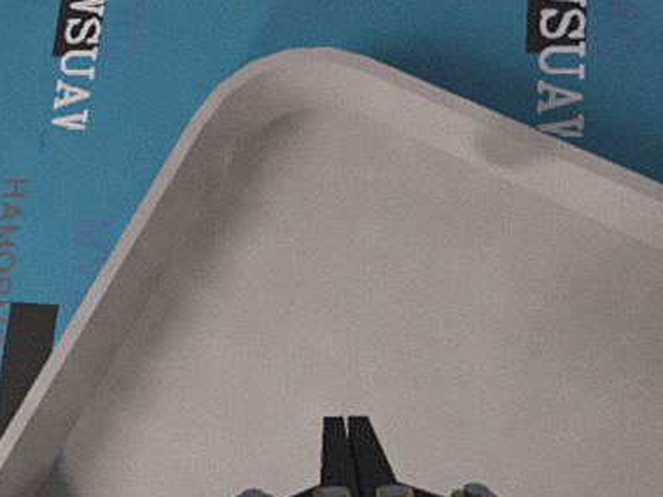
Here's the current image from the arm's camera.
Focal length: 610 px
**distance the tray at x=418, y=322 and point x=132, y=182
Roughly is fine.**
Roughly 5 inches

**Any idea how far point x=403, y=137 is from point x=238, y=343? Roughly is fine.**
Roughly 4 inches

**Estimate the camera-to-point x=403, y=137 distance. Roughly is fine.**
Roughly 10 inches

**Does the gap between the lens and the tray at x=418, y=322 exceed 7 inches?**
Yep

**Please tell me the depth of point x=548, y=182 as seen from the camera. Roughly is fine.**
Roughly 9 inches

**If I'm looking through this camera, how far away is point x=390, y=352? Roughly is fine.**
Roughly 9 inches

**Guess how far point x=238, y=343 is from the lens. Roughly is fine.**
Roughly 10 inches

